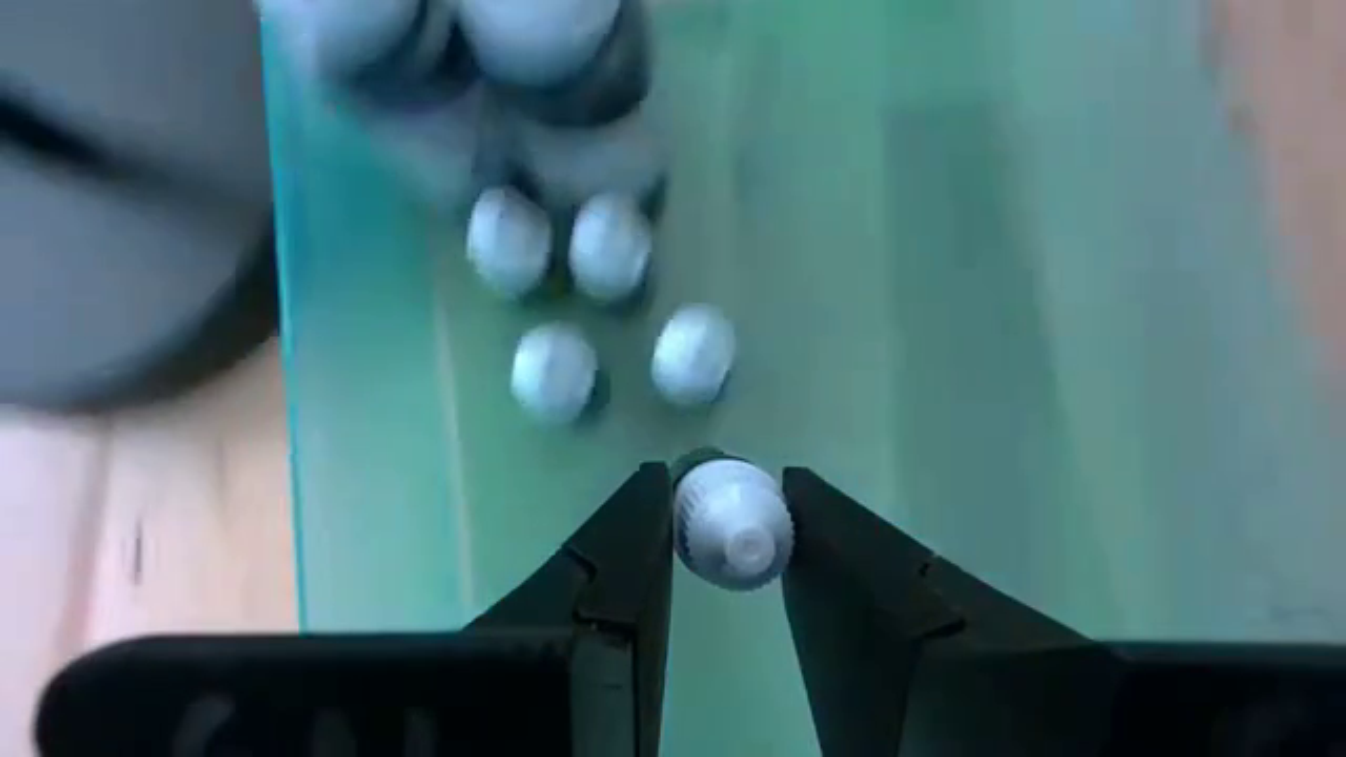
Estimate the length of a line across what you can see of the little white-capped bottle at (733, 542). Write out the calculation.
Real size ≈ 1.8 cm
Endpoints: (733, 459), (733, 589)
Size in the image = 589 − 459 = 130 px
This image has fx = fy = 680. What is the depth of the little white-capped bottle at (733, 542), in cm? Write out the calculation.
Depth = focal length × real size ÷ size in the image = 680 × 1.8 ÷ 130 = 9.4 cm
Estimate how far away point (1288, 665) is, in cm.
3.6
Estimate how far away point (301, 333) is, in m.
0.20
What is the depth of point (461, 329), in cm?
19.5
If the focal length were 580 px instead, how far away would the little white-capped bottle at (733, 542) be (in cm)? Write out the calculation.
Depth = focal length × real size ÷ size in the image = 580 × 1.8 ÷ 130 = 8.0 cm
